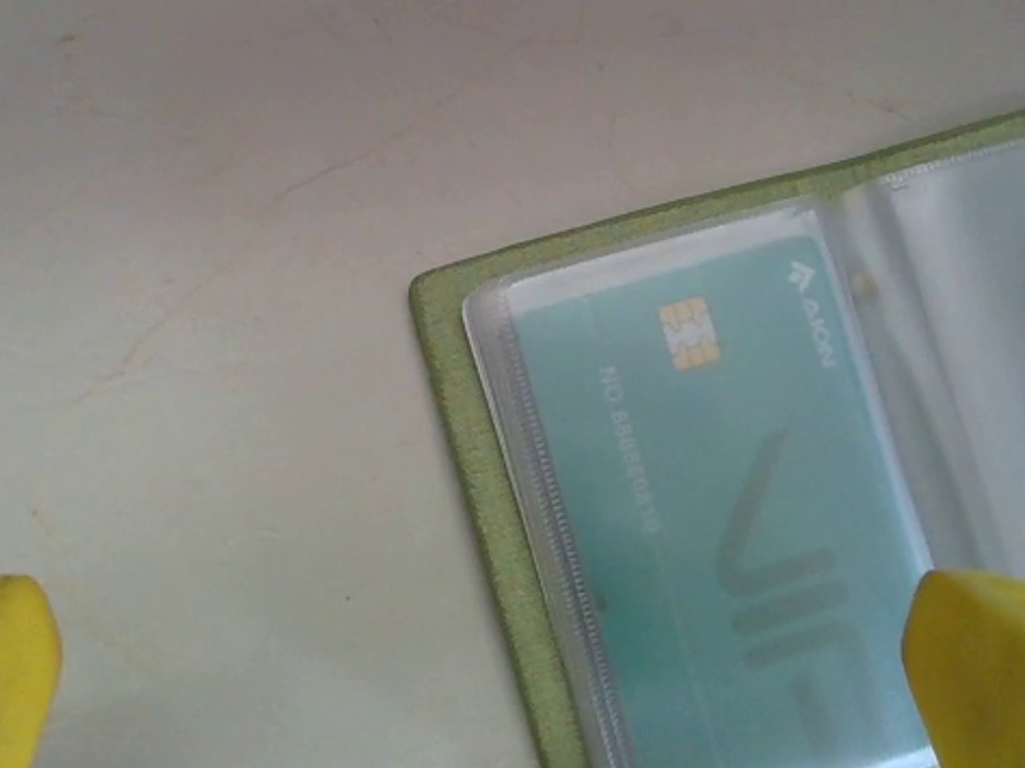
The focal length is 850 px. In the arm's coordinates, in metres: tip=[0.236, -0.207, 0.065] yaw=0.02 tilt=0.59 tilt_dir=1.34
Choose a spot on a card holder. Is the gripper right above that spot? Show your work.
Card holder: at (487, 477)
Going straight down, the gripper lands at: (428, 545)
Offset right in the picture ≈ 0.010 m
Offset up in the picture ≈ 0.012 m
Picture right, in the arm's axes = (cos(yaw), sin(yaw)) = (cos(0.02), sin(0.02)) = (1.000, 0.020)
Picture up, in the arm's axes = (-sin(yaw), cos(yaw)) = (-0.020, 1.000)
Move = offset right × picture right + offset up × picture up = 0.010 × (1.000, 0.020) + 0.012 × (-0.020, 1.000) = (0.010, 0.012) m
New position = tip + move = (0.236, -0.207) + (0.010, 0.012) = (0.246, -0.195) m
Distance to move = √(0.010² + 0.012²) = 0.016 m
Lined up (within 0.02 m)? 0.016 < 0.02, so yes
